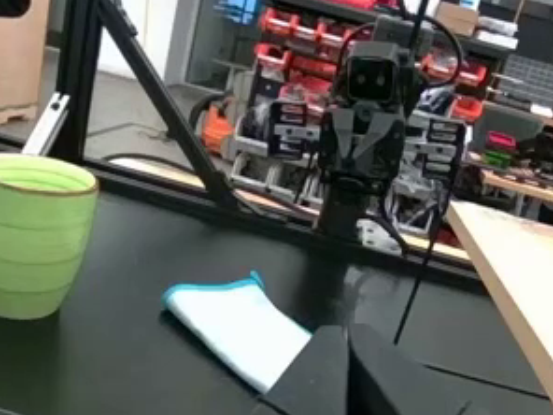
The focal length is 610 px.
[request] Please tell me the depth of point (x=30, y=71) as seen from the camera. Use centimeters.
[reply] Point (x=30, y=71) sits about 364cm away.
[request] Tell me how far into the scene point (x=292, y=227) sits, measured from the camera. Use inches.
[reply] About 30in from the camera.
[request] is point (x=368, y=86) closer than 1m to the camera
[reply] Yes
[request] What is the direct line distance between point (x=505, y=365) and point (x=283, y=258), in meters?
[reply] About 0.27m apart.
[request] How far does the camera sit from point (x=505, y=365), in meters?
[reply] Approximately 0.55m.
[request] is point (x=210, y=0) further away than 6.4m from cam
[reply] No
